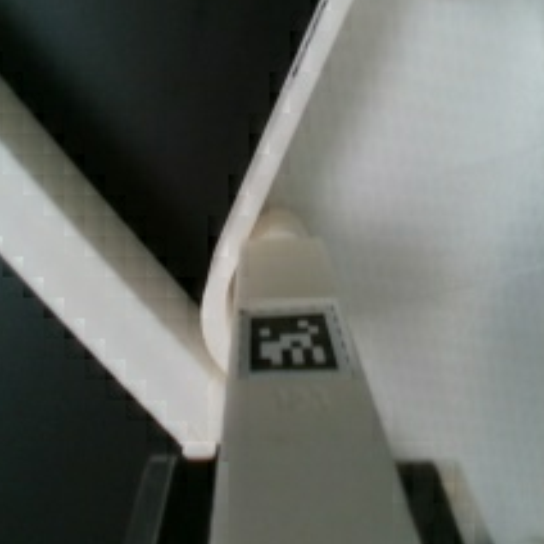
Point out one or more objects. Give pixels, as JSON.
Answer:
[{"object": "leg", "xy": [296, 414]}]

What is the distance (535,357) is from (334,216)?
10.3 cm

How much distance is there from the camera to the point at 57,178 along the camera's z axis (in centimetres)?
15.5

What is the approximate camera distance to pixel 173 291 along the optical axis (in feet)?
0.564

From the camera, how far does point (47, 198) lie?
0.475 feet

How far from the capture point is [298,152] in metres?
0.169

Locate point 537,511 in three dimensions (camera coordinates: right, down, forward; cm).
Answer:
(13.3, 6.8, 20.2)

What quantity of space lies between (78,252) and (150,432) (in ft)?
0.210

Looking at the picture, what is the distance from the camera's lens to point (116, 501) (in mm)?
196

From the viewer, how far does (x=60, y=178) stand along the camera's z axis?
0.512 feet

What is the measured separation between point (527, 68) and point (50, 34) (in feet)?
0.637

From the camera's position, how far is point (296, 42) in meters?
0.165

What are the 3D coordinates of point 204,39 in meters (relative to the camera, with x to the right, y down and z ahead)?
(-0.027, -0.053, 0.164)

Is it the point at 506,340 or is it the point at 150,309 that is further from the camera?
the point at 506,340

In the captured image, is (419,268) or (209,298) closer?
(209,298)

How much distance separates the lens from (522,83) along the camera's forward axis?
169 mm

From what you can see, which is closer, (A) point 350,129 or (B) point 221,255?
(B) point 221,255
